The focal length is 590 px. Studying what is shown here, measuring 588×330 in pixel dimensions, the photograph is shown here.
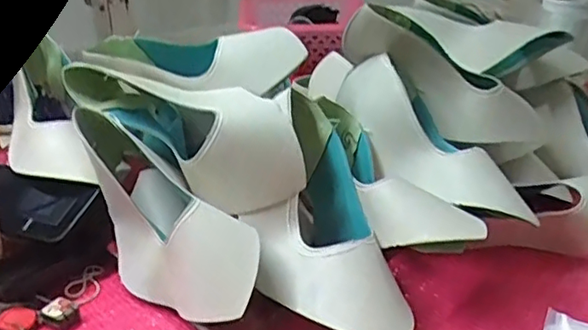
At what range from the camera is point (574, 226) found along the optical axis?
1.967 feet

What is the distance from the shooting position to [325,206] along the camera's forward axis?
57.1 cm

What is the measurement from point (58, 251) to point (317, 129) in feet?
0.890

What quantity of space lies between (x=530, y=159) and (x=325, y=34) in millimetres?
443

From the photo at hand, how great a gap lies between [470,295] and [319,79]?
454 mm

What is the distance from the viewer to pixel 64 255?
553 millimetres

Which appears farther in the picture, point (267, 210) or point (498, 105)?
point (498, 105)

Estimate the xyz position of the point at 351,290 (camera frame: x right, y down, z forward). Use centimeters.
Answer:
(4.6, 10.1, 47.6)

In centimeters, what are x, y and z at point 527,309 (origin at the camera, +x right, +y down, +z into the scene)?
(21.5, 13.3, 54.3)

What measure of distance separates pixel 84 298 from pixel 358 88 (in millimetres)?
355

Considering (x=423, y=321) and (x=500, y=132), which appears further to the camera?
(x=500, y=132)

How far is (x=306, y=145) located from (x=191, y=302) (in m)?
0.193

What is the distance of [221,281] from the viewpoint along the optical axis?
459mm

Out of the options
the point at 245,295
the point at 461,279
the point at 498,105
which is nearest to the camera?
the point at 245,295

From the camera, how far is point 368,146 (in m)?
0.635

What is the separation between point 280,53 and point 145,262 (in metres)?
0.267

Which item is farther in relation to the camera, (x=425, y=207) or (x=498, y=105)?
(x=498, y=105)

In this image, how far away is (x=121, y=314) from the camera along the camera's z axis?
1.717 feet

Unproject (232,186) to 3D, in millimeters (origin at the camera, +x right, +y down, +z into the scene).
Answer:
(-57, 20, 548)

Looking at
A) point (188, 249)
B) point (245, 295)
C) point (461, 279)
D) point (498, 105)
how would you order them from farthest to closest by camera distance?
point (498, 105), point (461, 279), point (188, 249), point (245, 295)

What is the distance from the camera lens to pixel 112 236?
57.9 cm

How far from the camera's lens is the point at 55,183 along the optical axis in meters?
0.603

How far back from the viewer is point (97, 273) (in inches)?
22.56
